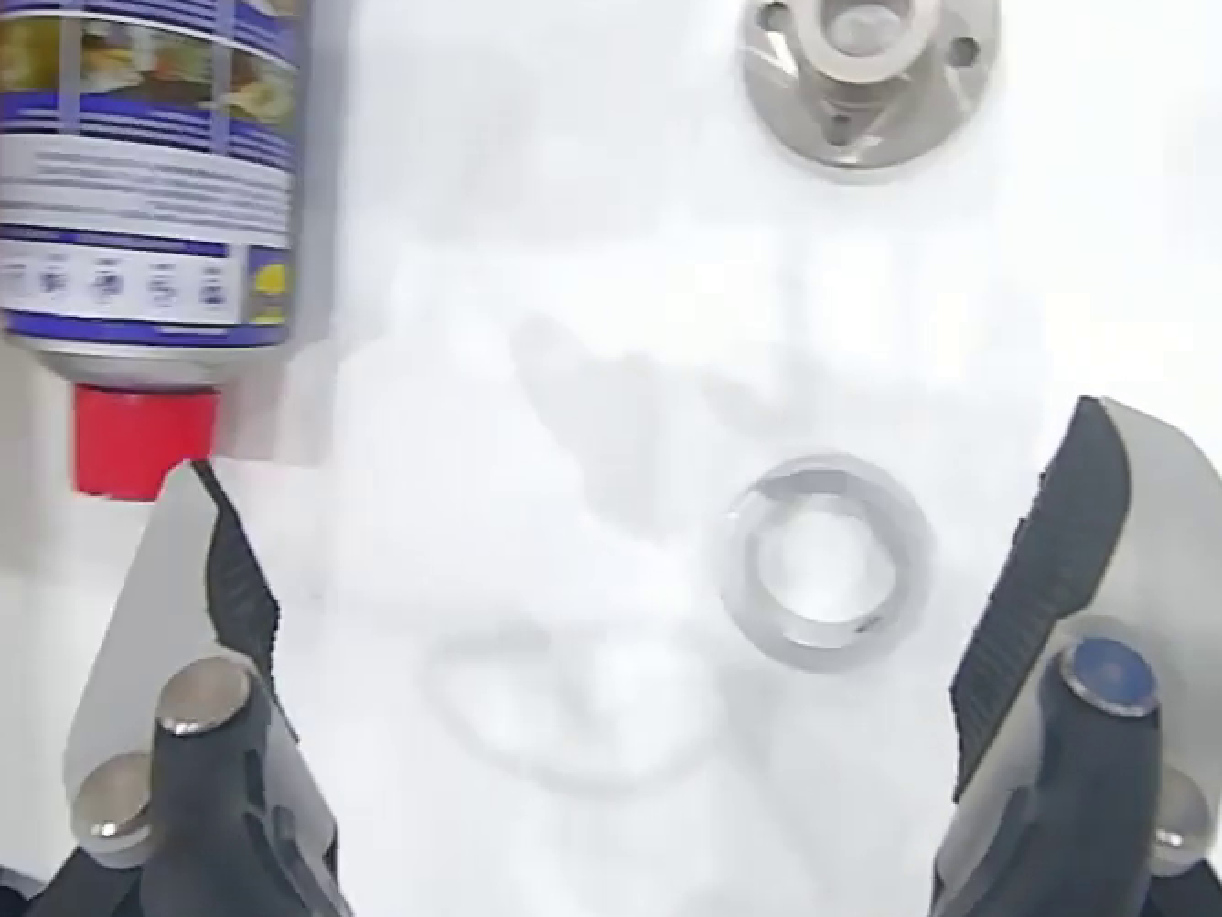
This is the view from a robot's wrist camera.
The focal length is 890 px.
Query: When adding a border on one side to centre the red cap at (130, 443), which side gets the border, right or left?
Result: left
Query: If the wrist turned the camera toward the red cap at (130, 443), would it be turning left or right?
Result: left
